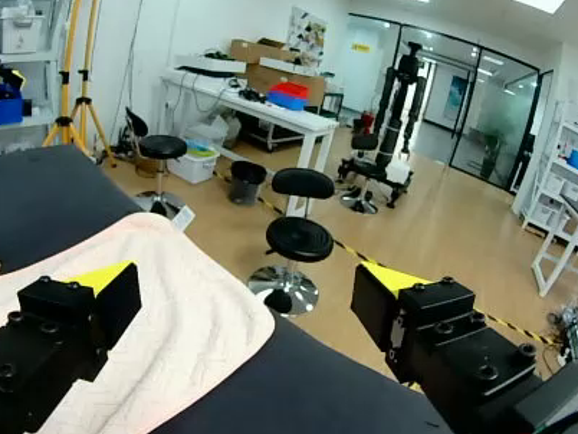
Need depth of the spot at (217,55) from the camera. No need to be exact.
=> 240 centimeters.
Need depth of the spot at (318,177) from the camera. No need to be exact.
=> 139 centimeters.
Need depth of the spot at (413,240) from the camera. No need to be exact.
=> 219 centimeters.
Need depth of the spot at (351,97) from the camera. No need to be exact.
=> 460 centimeters.
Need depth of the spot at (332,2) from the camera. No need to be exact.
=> 361 centimeters.
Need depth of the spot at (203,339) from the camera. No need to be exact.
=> 36 centimeters.
